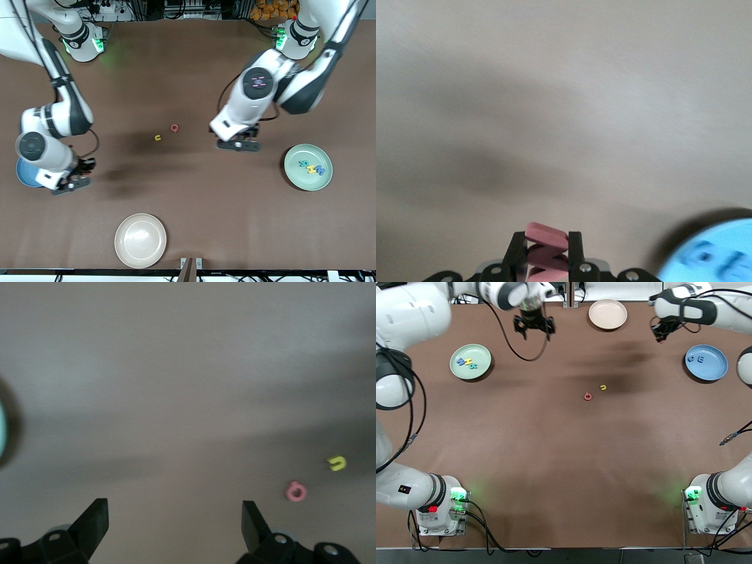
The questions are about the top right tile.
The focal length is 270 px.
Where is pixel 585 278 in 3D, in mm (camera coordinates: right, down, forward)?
(9, 55, 108)

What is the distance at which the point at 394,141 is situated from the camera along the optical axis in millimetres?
259

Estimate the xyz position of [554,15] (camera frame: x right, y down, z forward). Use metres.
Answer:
(-0.009, -0.113, 0.247)

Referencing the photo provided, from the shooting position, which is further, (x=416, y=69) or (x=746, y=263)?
(x=746, y=263)

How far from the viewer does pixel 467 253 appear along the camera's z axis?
0.917ft

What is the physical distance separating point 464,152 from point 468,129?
0.02 m

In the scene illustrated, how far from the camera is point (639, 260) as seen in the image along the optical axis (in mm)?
287

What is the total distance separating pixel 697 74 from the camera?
25.9cm

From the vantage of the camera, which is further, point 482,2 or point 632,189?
point 632,189

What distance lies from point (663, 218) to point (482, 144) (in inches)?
7.77

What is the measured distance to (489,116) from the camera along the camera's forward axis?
259 millimetres

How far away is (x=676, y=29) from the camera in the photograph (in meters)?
0.25

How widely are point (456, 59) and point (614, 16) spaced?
148 millimetres

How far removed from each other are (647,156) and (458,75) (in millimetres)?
195

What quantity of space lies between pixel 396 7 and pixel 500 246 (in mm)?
244

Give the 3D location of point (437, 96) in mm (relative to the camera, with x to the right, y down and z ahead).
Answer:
(-118, -41, 254)

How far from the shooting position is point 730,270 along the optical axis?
28.1 cm

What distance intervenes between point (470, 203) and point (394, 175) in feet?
0.26

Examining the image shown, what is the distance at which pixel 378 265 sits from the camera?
27.8 centimetres

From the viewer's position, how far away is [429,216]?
0.27 meters

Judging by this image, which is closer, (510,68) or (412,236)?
(510,68)
